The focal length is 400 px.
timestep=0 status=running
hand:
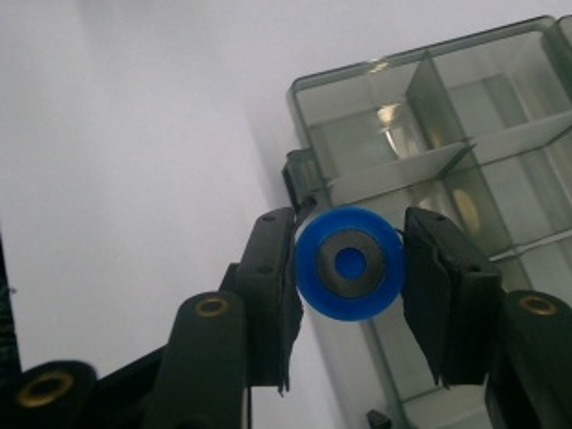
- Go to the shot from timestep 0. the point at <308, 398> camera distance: 0.179 m
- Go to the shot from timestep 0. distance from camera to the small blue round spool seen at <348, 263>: 0.088 m
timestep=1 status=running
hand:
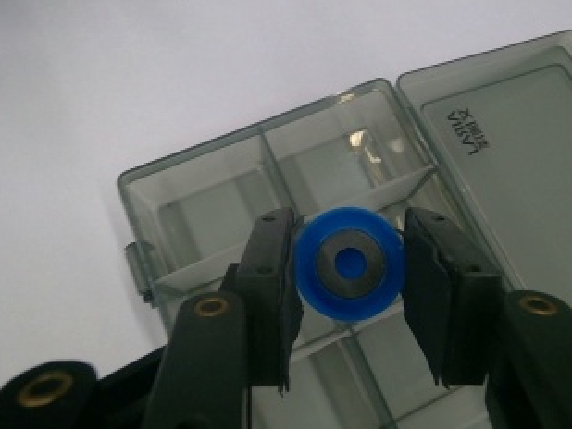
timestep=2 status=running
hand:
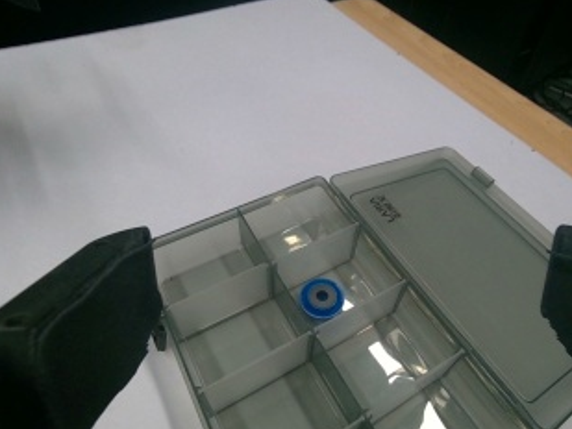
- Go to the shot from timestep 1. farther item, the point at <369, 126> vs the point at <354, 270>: the point at <369, 126>
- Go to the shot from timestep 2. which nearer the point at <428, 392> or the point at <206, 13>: the point at <428, 392>
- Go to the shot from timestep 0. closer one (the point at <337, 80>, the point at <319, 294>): the point at <319, 294>
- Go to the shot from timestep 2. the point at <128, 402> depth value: 0.229 m
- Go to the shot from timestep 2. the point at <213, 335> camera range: 0.253 m
